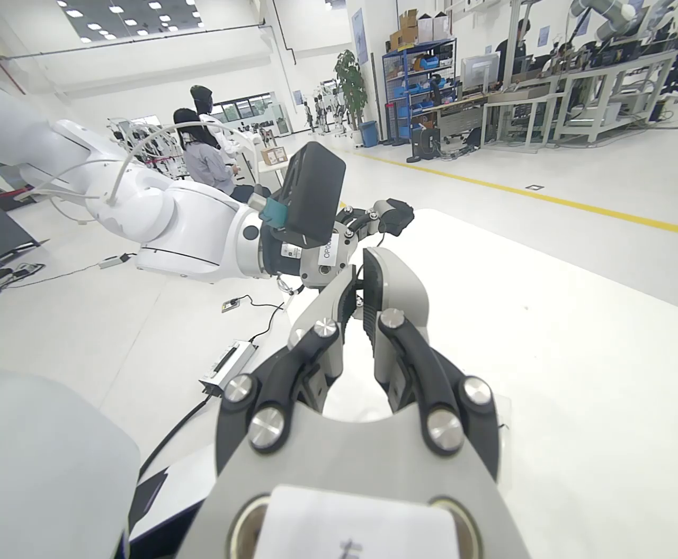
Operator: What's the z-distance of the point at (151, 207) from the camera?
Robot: 21.6 cm.
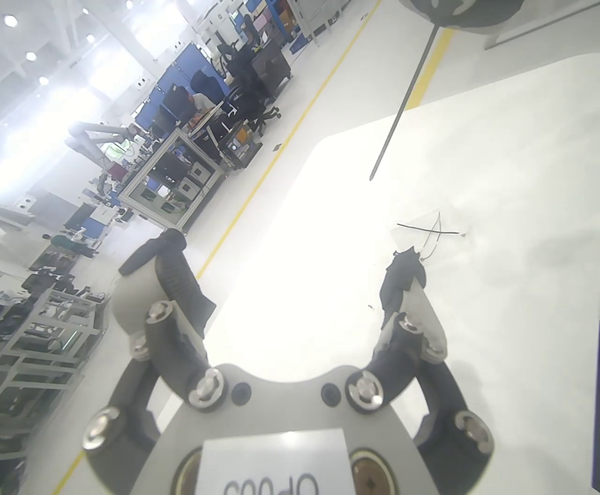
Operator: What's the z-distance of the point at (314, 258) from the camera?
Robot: 47.4 cm.
